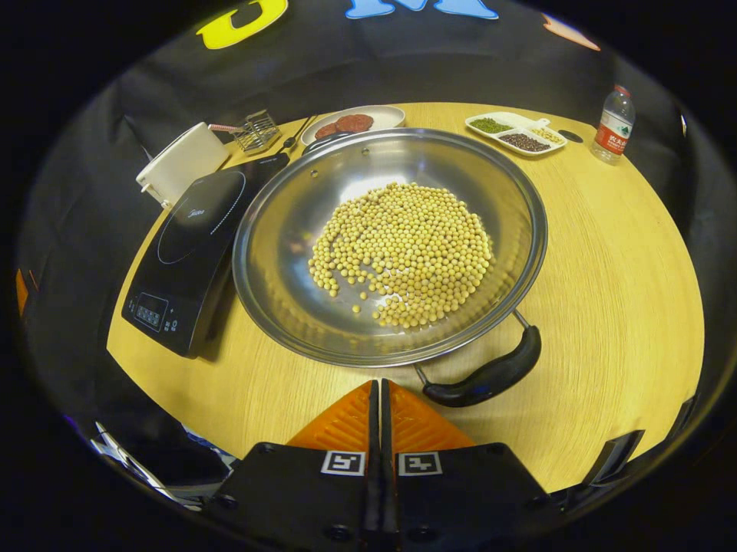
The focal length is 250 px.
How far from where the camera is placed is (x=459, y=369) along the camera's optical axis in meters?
0.178

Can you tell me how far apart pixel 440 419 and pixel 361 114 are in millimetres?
562

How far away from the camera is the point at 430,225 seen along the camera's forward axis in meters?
0.240

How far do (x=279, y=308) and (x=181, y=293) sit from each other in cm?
15.7

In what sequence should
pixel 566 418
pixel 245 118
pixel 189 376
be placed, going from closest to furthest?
pixel 566 418
pixel 189 376
pixel 245 118

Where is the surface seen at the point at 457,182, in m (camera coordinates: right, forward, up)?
(0.097, 0.242, 0.119)

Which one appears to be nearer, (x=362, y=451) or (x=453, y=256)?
(x=362, y=451)

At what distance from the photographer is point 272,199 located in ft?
0.789

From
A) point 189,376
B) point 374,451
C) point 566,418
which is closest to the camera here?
point 374,451

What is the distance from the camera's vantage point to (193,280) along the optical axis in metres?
0.237

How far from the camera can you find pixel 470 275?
20.1 centimetres

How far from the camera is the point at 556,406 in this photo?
5.31 inches

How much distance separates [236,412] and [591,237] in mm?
465

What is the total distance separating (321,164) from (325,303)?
18.3 centimetres

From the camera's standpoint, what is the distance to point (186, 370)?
0.782ft

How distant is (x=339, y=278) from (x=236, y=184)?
25.7 centimetres

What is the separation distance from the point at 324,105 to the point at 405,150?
0.481 meters

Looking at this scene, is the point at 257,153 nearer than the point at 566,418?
No

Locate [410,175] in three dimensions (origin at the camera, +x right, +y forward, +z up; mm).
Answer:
(49, 270, 136)

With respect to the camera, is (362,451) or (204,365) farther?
(204,365)

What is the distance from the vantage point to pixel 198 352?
0.670 ft

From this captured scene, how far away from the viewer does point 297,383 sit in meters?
0.202

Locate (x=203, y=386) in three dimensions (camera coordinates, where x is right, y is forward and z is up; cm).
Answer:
(-20.5, 22.2, -14.9)
